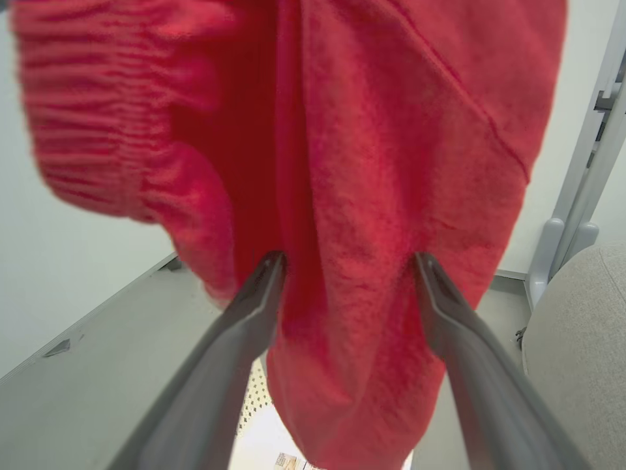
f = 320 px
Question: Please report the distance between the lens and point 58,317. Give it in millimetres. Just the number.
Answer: 659

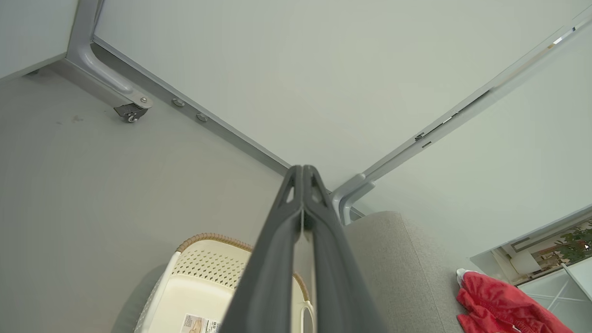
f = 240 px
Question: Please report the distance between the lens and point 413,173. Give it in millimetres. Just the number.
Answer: 904

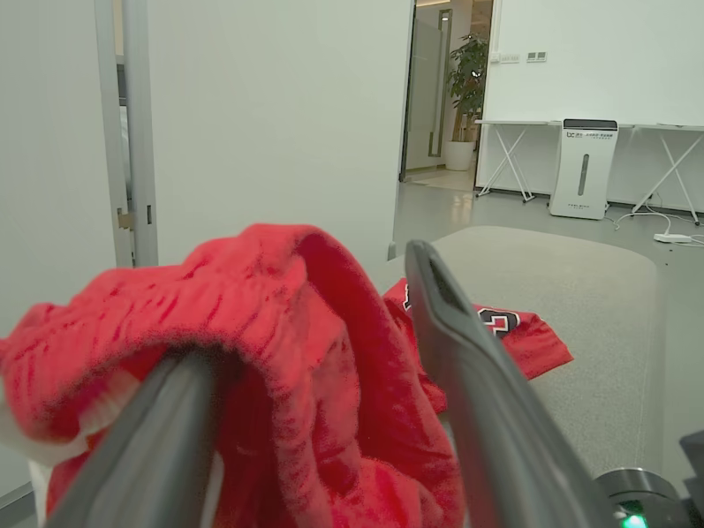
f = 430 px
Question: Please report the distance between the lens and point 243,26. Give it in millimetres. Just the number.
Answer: 799

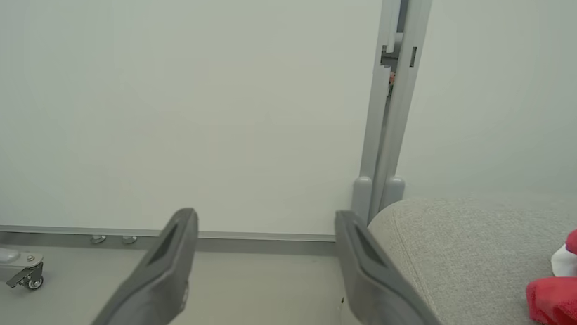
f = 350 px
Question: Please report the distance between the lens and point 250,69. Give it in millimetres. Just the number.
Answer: 654

